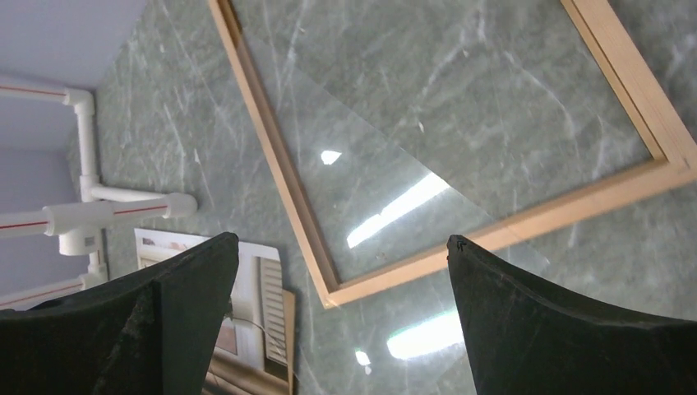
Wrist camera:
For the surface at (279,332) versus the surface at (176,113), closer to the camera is the surface at (279,332).
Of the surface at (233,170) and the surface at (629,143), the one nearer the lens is the surface at (629,143).
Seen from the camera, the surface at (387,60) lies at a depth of 34.3 cm.
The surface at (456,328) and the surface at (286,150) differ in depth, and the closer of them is the surface at (456,328).
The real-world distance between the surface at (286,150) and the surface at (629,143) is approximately 33.0 cm.
